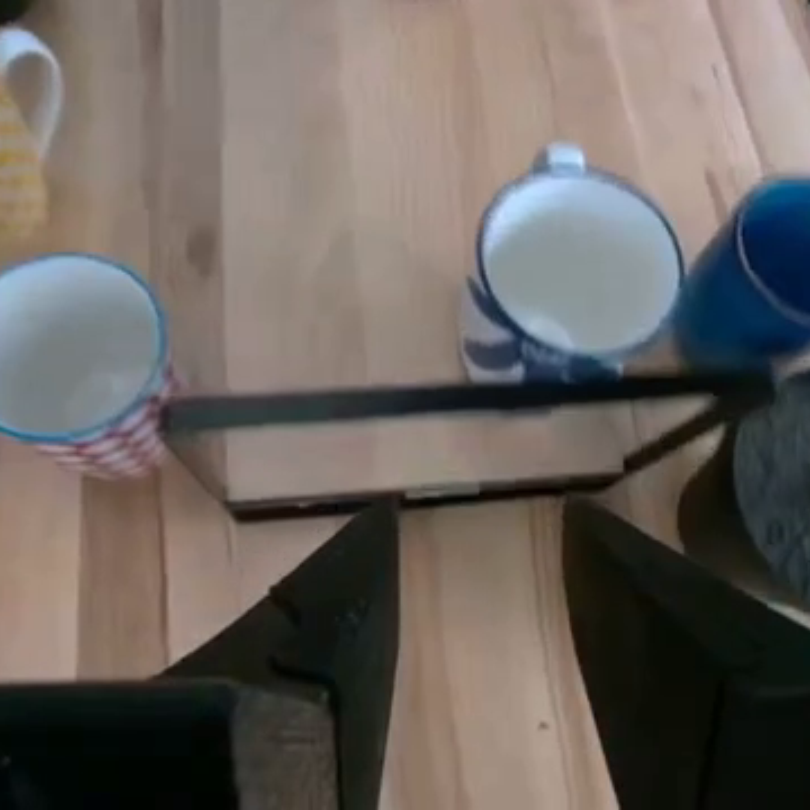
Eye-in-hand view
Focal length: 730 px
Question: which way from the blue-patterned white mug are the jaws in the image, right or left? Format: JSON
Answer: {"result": "left"}

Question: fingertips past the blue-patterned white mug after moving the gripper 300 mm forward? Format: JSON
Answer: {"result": true}

